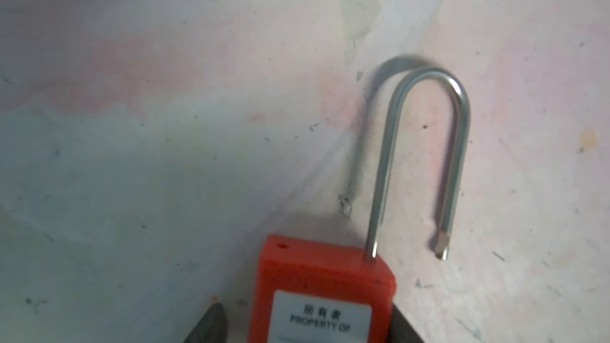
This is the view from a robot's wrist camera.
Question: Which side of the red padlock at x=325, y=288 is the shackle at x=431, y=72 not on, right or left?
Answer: left

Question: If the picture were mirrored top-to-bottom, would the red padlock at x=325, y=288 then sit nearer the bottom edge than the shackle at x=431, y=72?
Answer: no

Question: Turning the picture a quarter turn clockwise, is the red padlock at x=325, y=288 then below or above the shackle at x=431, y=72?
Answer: above

